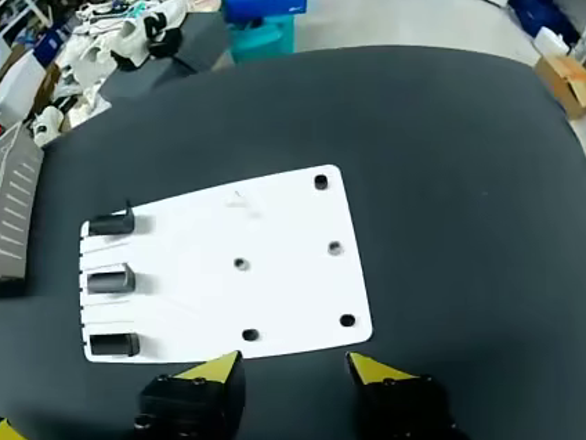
proximity winner pixel x=239, y=294 vs pixel x=467, y=98:
Pixel x=239, y=294
pixel x=224, y=89 distance from viewpoint:
328 mm
pixel x=199, y=212 camera range:
269 mm
